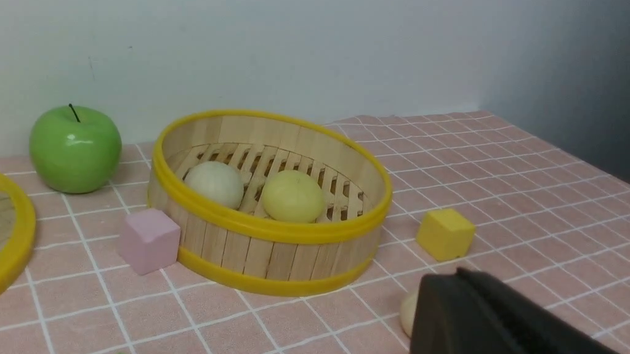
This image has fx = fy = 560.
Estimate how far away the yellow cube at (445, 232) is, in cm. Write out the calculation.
True size ≈ 4.8 cm
Edges: (430, 253), (460, 215)
Apparent size = √((460 - 430)² + (253 - 215)²) = 48 px
Distance = focal length × true size / apparent size = 560 × 4.8 / 48 = 56.0 cm
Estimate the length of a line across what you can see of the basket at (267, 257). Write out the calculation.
True size ≈ 19.7 cm
Edges: (150, 179), (380, 228)
Apparent size = √((380 - 150)² + (228 - 179)²) = 235 px
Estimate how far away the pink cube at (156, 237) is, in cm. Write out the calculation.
True size ≈ 5.2 cm
Edges: (118, 251), (180, 229)
Apparent size = √((180 - 118)² + (251 - 229)²) = 66 px
Distance = focal length × true size / apparent size = 560 × 5.2 / 66 = 44.1 cm
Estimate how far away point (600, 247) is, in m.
0.617
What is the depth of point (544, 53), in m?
1.024
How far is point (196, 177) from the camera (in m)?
0.459
